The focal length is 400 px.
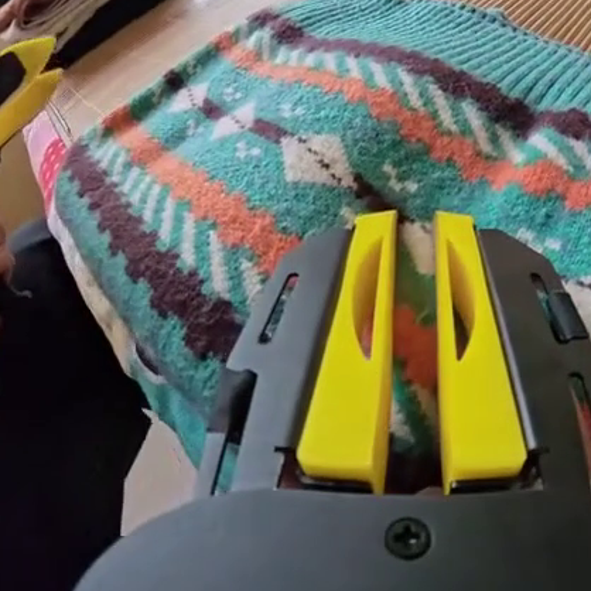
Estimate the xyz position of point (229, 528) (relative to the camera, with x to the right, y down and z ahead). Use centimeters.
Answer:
(-1.1, 3.4, 5.5)

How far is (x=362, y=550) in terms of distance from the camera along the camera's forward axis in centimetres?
4.9

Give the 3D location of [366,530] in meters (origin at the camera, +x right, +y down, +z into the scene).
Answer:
(0.008, 0.033, 0.050)

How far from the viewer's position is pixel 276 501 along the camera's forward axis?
0.057 m

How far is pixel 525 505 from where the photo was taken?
47 millimetres

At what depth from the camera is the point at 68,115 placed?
49.0 centimetres

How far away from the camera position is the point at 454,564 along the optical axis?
1.73 inches

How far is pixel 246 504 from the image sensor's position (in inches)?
2.26

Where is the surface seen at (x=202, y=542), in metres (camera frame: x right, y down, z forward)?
(-0.015, 0.036, 0.054)

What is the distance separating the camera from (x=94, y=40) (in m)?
0.618

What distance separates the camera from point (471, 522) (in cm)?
4.7

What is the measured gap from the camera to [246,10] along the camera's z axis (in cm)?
46.2

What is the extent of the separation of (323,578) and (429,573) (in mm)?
14
